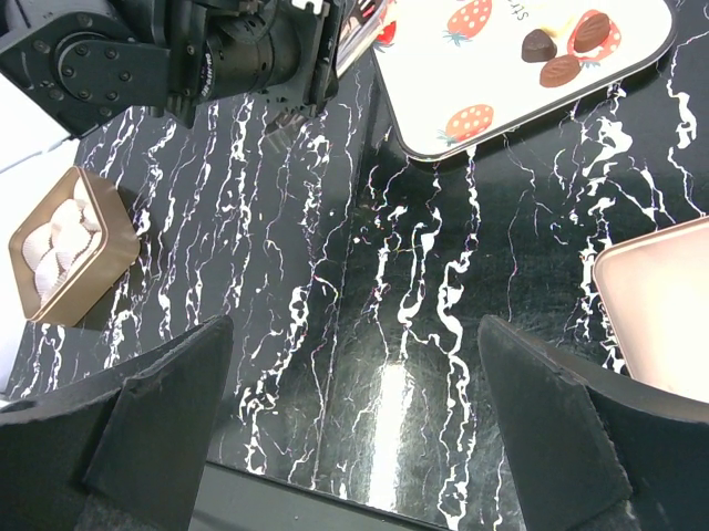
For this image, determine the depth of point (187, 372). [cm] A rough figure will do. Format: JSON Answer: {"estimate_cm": 11}
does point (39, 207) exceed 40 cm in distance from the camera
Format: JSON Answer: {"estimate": true}
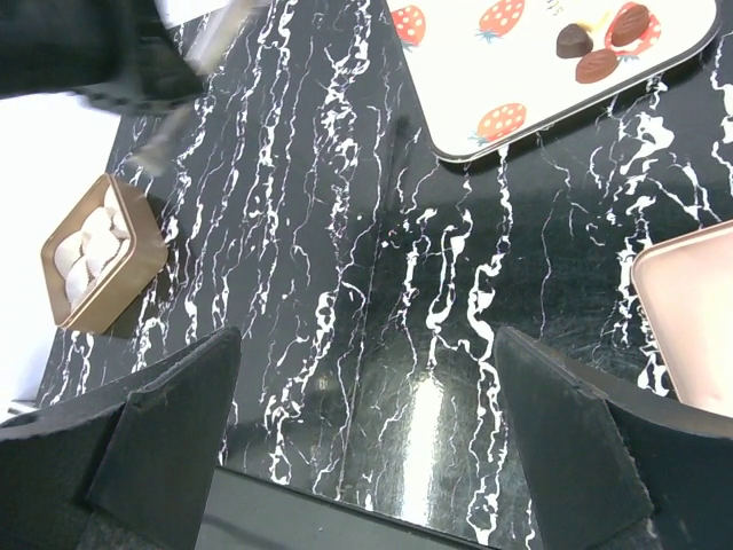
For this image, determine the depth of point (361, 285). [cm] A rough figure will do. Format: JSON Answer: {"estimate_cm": 48}
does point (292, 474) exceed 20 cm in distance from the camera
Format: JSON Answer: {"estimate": true}
